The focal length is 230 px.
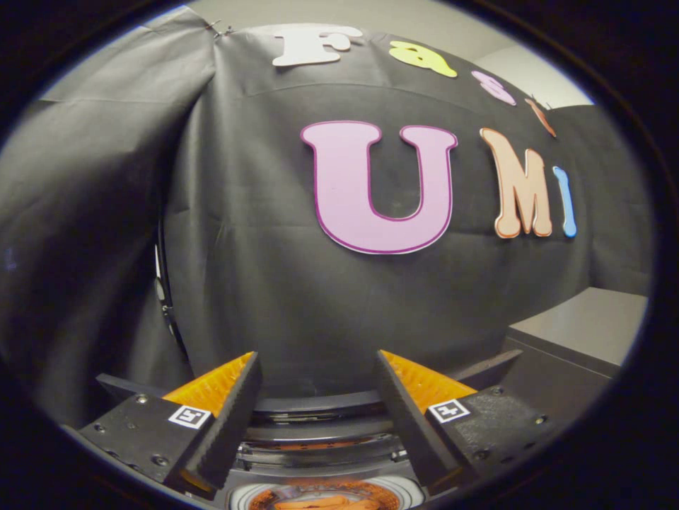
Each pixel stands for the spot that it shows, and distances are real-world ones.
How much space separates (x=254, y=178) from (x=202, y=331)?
31.8 cm

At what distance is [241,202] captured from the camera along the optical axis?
381 mm

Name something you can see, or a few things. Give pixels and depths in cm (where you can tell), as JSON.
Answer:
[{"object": "washing machine", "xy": [322, 424]}, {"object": "black cloth wall", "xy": [286, 297], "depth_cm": 40.2}]

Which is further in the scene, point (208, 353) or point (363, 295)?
point (363, 295)

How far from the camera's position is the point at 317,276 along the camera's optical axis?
1.347 feet

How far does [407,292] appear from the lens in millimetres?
431

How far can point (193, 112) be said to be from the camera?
0.911ft

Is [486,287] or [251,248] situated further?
[486,287]

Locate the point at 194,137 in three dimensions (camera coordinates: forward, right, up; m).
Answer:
(0.289, -0.240, 0.237)

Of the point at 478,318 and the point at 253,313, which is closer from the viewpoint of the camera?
the point at 253,313

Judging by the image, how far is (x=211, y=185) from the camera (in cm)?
33.5

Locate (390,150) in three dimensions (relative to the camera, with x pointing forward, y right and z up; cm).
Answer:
(39.7, 10.1, 23.0)

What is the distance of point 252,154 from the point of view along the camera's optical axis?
383 millimetres

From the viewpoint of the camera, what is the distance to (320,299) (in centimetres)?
41.2

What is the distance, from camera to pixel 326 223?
40.8cm

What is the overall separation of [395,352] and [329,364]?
5.56 inches

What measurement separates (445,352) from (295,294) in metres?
0.372

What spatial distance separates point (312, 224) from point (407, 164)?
0.226m
